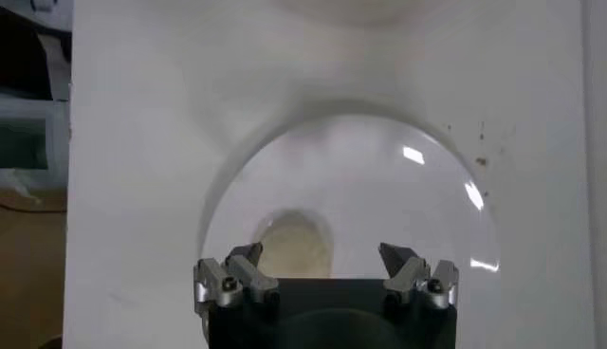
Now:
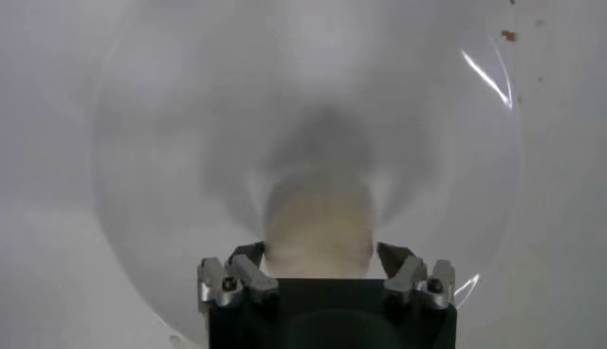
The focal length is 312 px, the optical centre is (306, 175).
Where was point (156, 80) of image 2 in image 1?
[239, 225]
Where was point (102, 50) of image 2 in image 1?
[199, 204]
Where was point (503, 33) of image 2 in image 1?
[477, 160]
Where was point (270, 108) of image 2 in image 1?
[318, 234]
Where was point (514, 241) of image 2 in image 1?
[500, 312]
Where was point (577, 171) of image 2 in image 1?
[541, 254]
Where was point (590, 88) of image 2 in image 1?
[543, 193]
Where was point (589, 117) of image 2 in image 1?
[545, 213]
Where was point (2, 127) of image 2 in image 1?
[132, 266]
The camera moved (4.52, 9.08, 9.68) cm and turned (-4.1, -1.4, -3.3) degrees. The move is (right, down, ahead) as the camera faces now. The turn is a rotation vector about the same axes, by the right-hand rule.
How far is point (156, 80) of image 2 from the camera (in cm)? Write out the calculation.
Same point in image 1: (239, 225)
Lens distortion: small
Without the rotation = (239, 225) rotated by (4.1, 1.4, 3.3) degrees = (245, 198)
Parallax in y = 198 − 80 = 118 px
Pixels from centre = 198 − 175 = 23 px
Depth = (focal length × move down − pixels from centre × move ahead) / parallax = (312 × 9.08 − 23 × 9.68) / 118 = (2832.96 − 222.64) / 118 = 2610.32 / 118 = 22.1 cm
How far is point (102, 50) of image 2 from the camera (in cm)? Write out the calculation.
Same point in image 1: (199, 204)
Lens distortion: small
Without the rotation = (199, 204) rotated by (4.1, 1.4, 3.3) degrees = (207, 176)
Parallax in y = 176 − 50 = 126 px
Pixels from centre = 176 − 175 = 1 px
Depth = (focal length × move down − pixels from centre × move ahead) / parallax = (312 × 9.08 − 1 × 9.68) / 126 = (2832.96 − 9.68) / 126 = 2823.28 / 126 = 22.4 cm
